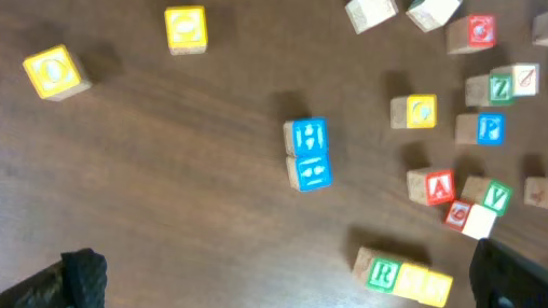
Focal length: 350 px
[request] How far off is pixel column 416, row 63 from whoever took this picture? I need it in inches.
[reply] 14.2 inches
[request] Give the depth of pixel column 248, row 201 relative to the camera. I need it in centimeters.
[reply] 33.3 centimeters
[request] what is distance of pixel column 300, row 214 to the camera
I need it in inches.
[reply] 13.6 inches
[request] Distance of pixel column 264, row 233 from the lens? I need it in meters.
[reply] 0.338 meters
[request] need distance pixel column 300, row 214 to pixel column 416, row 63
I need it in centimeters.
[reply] 19.8 centimeters
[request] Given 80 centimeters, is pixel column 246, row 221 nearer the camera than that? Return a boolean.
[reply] true
